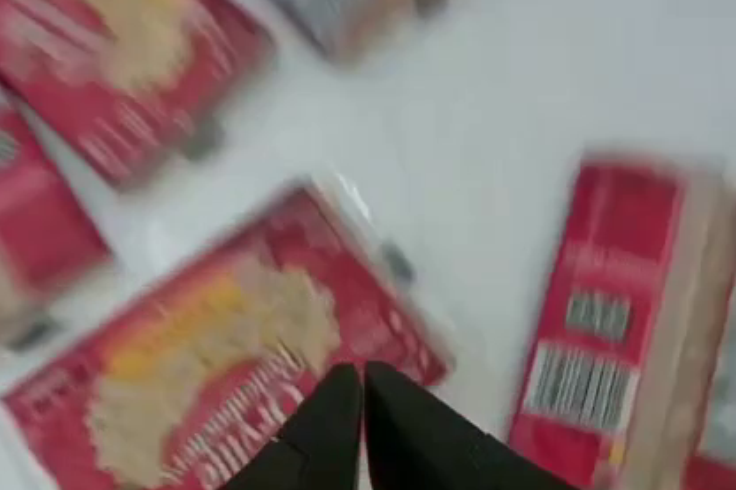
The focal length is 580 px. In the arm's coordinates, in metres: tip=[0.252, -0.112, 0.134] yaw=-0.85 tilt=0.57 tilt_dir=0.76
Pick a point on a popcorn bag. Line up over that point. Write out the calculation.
Popcorn bag: pixel (153, 411)
Where the gripper would land: (349, 400)
Offset right in the image ≈ -0.081 m
Offset up in the image ≈ -0.005 m
Image right, in the arm's axes = (cos(yaw), sin(yaw)) = (cos(-0.85), sin(-0.85)) = (0.660, -0.751)
Image up, in the arm's axes = (-sin(yaw), cos(yaw)) = (0.751, 0.660)
Move = offset right × image right + offset up × image up = -0.081 × (0.660, -0.751) + (-0.005) × (0.751, 0.660) = (-0.057, 0.058) m
Target = tip + move = (0.252, -0.112) + (-0.057, 0.058) = (0.195, -0.054) m
Length of the move = √((-0.057)² + 0.058²) = 0.081 m
Lined up before moving (within 0.02 m)? 0.081 ≥ 0.02, so no
